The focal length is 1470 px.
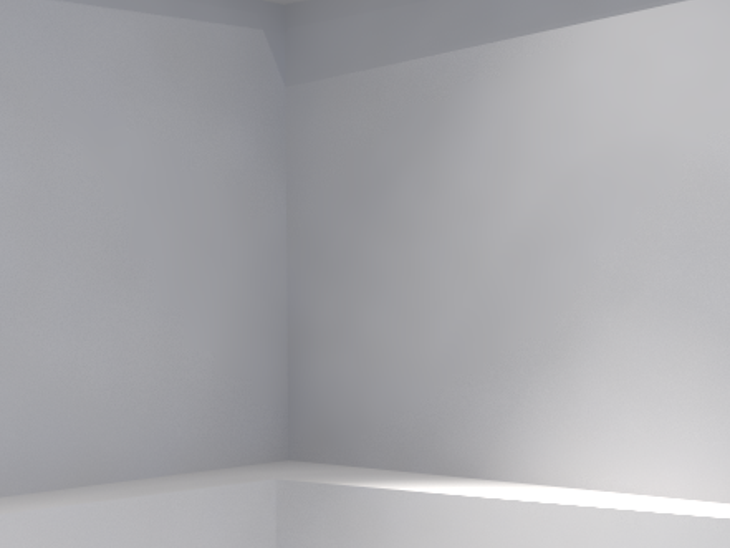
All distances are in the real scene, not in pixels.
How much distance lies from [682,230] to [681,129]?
0.64ft

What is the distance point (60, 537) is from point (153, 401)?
509 mm

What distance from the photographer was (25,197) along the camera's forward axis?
2.97 m

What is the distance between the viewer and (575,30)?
303cm

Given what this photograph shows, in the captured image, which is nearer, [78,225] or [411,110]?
[78,225]

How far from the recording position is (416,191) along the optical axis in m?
3.30

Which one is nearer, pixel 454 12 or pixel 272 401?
pixel 454 12

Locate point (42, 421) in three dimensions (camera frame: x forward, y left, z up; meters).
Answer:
(2.99, 0.67, -0.30)

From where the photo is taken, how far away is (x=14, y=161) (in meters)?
2.95

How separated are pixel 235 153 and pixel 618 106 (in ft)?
3.05

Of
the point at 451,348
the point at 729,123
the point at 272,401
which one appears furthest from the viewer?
the point at 272,401

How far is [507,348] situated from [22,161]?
1082mm

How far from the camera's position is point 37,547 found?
2740 millimetres

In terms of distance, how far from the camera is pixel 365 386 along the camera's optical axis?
3390 millimetres

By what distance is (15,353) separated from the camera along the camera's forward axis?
2943 mm

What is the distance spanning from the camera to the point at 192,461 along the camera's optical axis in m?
3.31

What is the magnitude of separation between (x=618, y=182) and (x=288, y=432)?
1.07m

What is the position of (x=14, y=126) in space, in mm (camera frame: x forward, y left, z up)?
(2953, 708, 297)

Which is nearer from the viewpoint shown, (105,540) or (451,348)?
(105,540)

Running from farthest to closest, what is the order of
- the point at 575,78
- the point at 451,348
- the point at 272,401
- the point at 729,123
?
the point at 272,401 → the point at 451,348 → the point at 575,78 → the point at 729,123

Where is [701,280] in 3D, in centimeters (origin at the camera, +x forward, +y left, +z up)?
(284, -64, -1)

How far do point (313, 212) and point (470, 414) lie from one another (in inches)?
25.5

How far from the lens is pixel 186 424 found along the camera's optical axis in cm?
329
